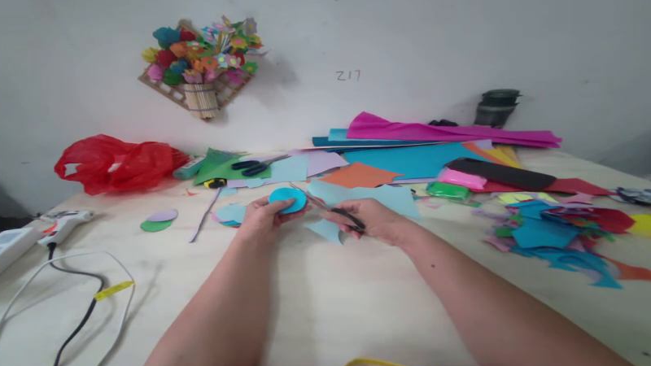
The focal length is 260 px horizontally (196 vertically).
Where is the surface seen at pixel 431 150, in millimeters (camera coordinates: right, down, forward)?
(262, -111, 716)

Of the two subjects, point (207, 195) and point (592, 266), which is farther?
point (207, 195)

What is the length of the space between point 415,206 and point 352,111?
1.436 ft

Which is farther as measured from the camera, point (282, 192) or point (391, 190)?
point (391, 190)

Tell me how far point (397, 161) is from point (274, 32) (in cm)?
51.3

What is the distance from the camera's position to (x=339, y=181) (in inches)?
23.16

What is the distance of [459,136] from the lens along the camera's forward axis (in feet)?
2.43

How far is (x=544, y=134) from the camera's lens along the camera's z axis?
2.519 feet

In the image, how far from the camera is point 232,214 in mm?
451

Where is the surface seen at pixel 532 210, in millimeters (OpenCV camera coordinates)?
(275, 51, 403)

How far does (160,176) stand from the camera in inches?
22.05

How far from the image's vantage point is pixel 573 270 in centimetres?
36.6

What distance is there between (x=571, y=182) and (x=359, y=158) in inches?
15.27

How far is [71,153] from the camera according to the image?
50.5cm

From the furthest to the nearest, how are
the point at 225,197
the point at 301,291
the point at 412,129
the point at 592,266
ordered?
the point at 412,129
the point at 225,197
the point at 592,266
the point at 301,291

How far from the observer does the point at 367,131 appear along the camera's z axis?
786mm

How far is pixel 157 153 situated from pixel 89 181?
0.17 metres

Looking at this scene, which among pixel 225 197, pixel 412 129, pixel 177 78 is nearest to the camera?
pixel 225 197

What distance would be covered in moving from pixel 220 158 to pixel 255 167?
156 mm

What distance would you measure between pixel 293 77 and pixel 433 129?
417mm

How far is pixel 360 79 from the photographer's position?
2.366 feet

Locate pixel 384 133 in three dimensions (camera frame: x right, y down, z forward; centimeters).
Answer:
(16.0, -18.7, 76.8)

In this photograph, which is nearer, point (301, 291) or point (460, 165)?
point (301, 291)
